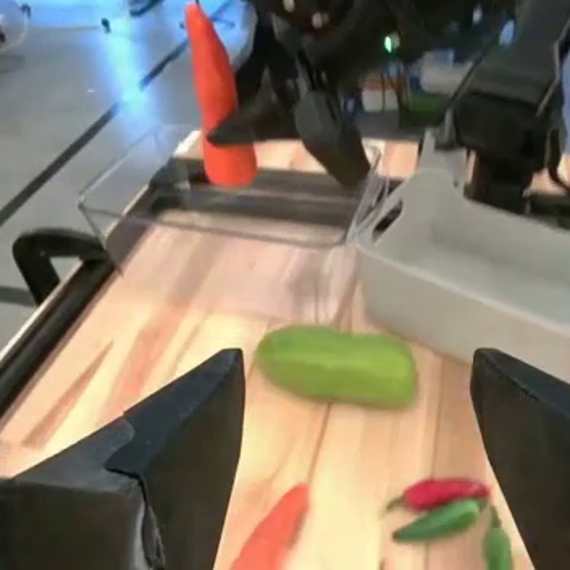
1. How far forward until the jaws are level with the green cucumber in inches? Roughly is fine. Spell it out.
nine inches
